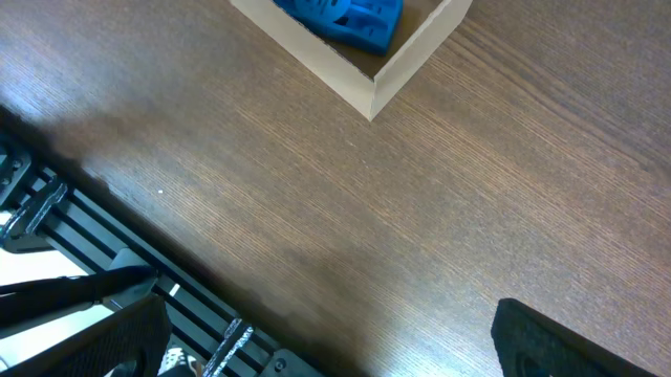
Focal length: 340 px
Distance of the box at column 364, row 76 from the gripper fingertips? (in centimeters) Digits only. 18.7
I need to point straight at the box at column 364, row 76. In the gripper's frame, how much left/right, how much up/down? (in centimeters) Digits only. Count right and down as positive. (2.1, -4.2)
